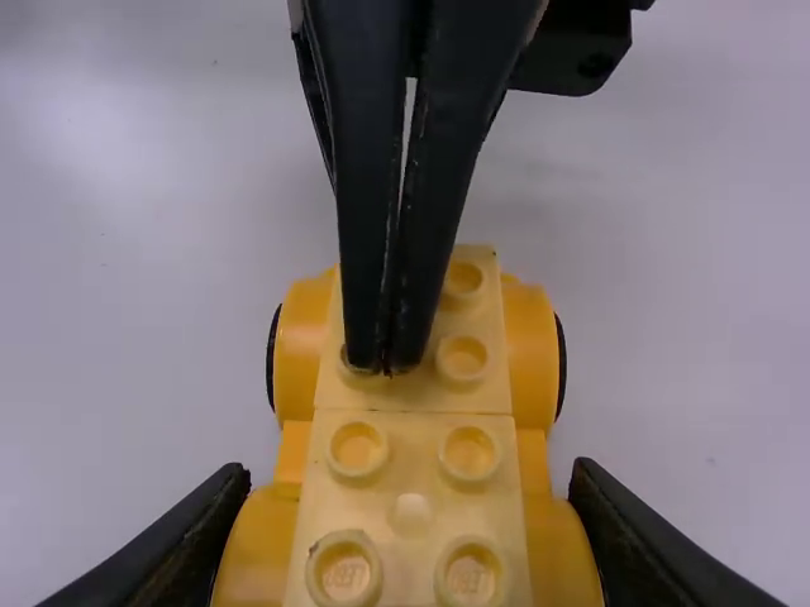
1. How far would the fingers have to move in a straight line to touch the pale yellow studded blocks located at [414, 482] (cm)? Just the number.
3.2
